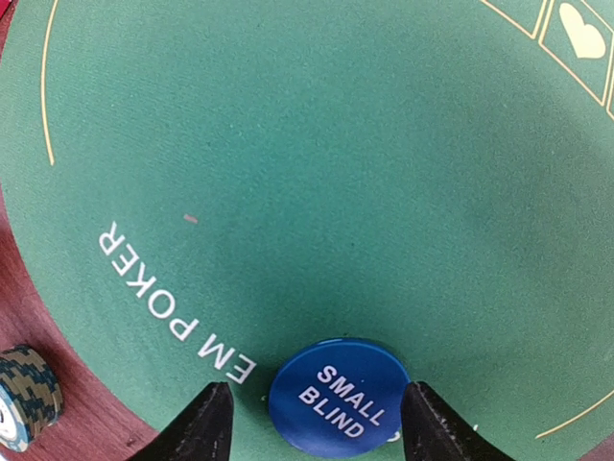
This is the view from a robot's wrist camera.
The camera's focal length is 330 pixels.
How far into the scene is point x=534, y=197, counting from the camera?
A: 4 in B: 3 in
A

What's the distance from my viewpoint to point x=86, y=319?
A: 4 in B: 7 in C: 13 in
A

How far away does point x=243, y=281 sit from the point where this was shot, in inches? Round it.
4 in

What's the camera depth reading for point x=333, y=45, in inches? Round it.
4 in

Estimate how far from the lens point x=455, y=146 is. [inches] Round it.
4 in

